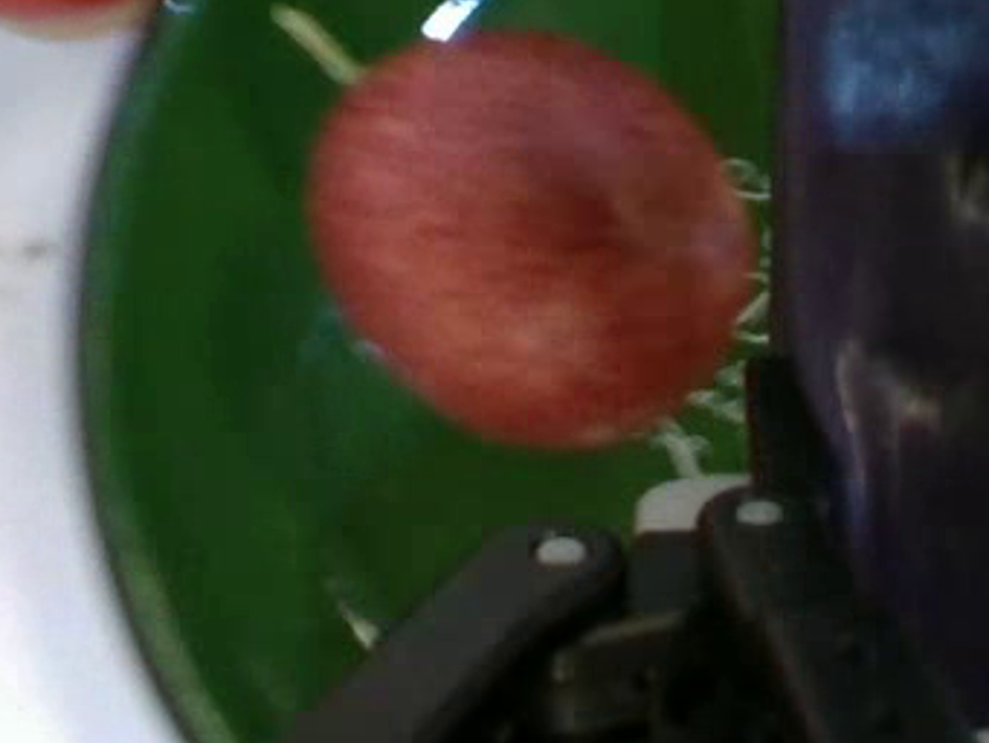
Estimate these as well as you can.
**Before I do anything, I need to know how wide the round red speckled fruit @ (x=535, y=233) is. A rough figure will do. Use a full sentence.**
To grasp the round red speckled fruit @ (x=535, y=233), the gripper must open about 6 centimetres.

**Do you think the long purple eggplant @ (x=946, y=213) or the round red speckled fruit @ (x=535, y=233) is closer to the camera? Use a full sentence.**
Between the long purple eggplant @ (x=946, y=213) and the round red speckled fruit @ (x=535, y=233), the one that comes first in depth is the long purple eggplant.

